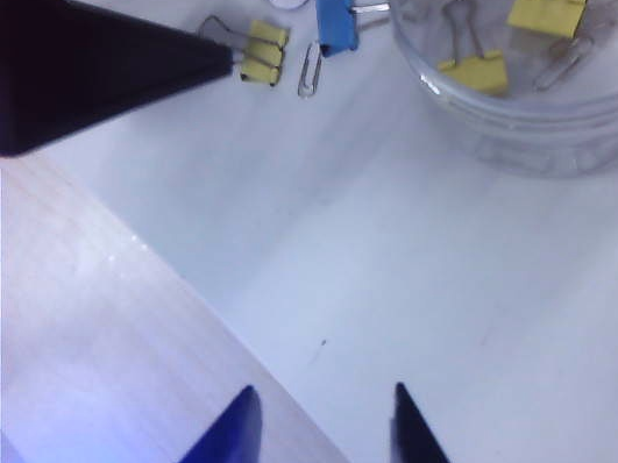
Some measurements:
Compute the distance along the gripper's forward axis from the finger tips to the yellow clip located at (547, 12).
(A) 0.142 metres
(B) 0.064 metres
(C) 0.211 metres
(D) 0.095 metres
A
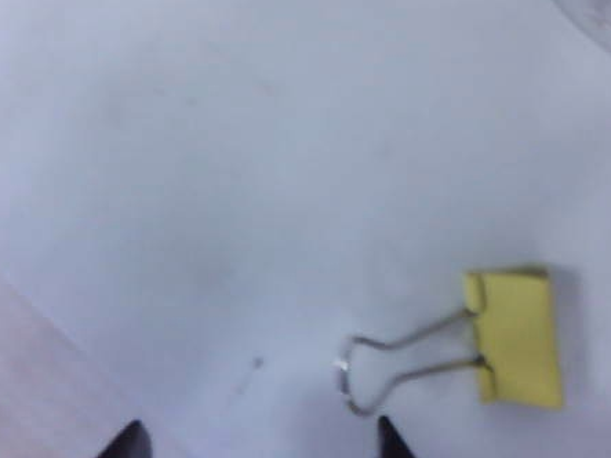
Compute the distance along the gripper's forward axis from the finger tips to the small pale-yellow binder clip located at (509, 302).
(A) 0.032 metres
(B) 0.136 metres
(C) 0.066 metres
A
